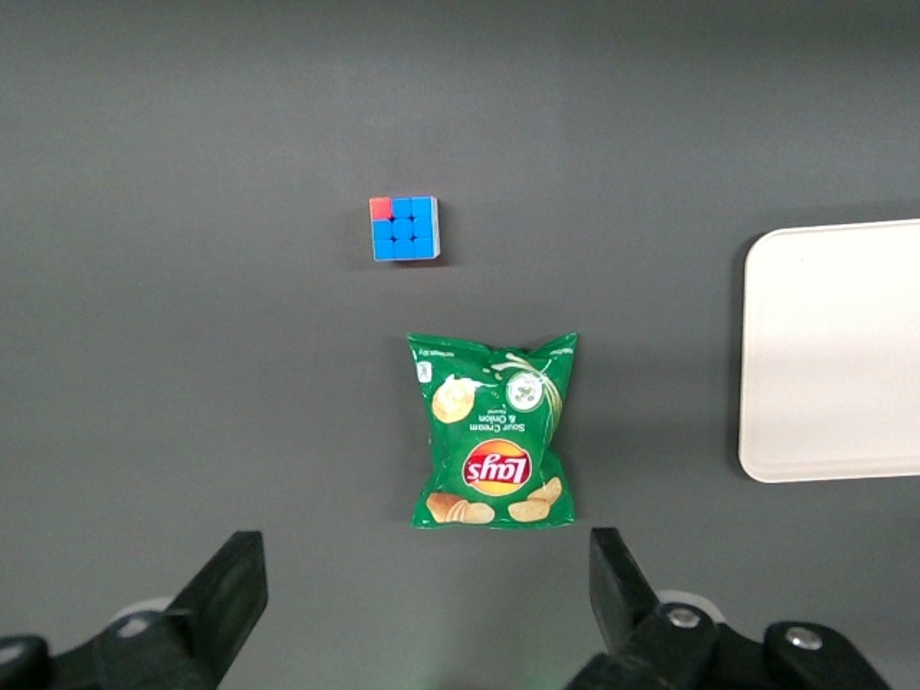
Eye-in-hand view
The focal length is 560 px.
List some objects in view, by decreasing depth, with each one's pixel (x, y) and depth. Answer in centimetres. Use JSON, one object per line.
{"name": "white tray", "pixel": [830, 385], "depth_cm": 56.7}
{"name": "green chip bag", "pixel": [495, 414], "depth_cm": 53.1}
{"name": "blue puzzle cube", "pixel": [403, 229], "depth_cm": 49.7}

